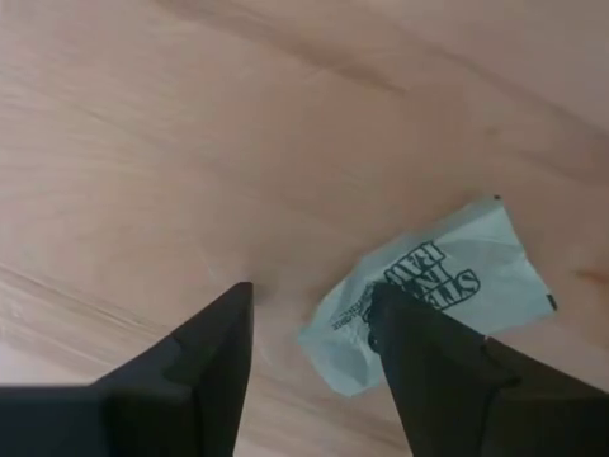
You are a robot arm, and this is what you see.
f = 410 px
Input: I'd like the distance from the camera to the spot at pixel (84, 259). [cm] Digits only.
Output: 11.2
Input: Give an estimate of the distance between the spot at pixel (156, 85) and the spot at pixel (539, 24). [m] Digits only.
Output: 0.088
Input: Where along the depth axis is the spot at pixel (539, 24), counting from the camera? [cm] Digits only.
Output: 9.3
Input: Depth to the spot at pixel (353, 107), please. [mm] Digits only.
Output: 99
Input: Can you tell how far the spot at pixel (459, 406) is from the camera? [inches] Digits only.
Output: 2.6
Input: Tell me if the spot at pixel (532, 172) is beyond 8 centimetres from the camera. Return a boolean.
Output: True
